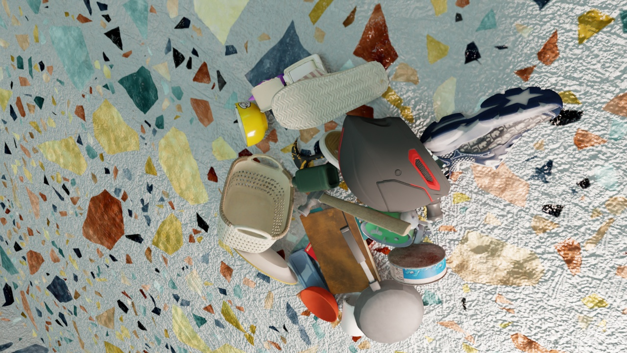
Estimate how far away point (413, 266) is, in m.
1.01
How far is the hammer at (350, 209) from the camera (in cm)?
103.4
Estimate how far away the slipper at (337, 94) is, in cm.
98.3
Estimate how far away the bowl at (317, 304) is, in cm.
123.2
